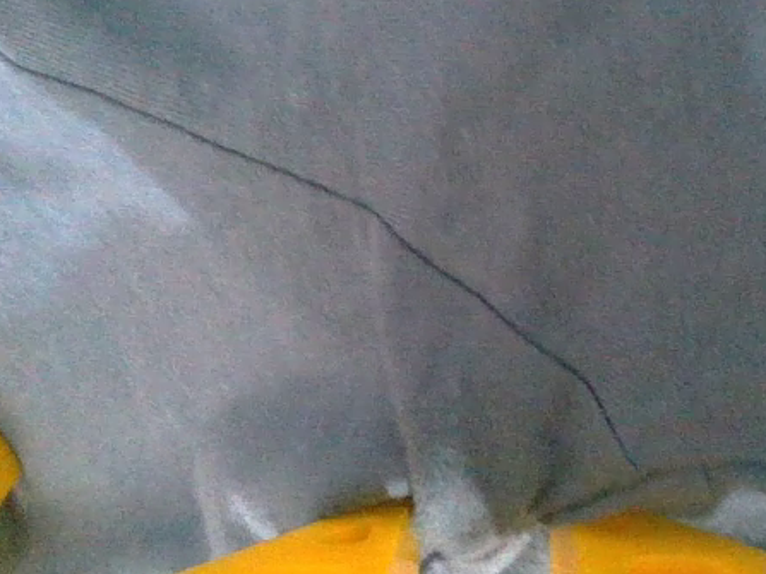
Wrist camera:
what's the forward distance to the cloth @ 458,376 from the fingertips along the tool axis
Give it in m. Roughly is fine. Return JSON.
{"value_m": 0.01}
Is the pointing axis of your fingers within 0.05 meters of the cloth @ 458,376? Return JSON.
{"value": true}
